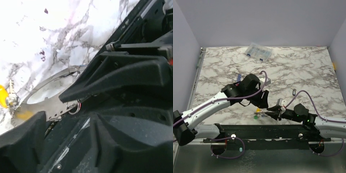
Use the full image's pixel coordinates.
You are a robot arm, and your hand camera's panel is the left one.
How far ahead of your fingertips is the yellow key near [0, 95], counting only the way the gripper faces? 10 cm
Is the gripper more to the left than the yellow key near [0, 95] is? no
